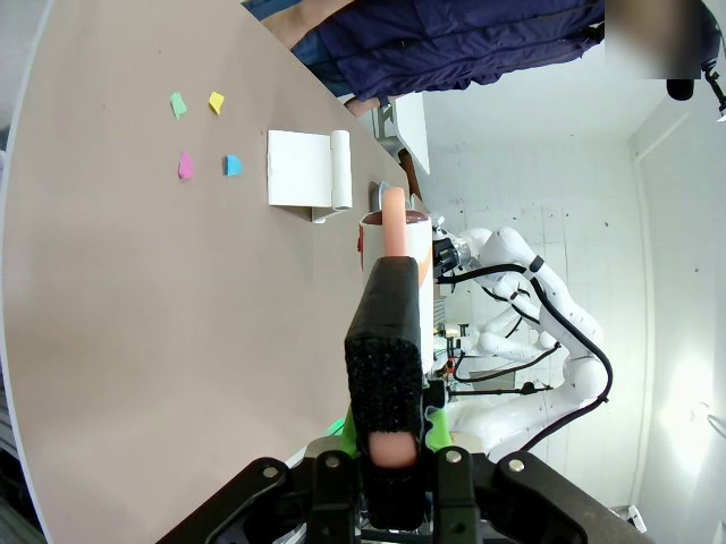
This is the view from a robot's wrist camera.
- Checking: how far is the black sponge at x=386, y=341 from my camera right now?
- 9.0 centimetres.
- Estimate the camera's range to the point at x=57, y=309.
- 22.8 centimetres.
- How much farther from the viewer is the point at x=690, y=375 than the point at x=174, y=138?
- 216.0 centimetres.
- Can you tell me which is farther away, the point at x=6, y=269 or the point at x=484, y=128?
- The point at x=484, y=128.
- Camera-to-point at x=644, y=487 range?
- 306.5 centimetres.
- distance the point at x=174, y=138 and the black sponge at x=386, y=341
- 34.8 centimetres.
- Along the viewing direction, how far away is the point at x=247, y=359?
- 45.0 centimetres.
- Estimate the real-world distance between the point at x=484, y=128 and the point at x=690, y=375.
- 293.8 centimetres.
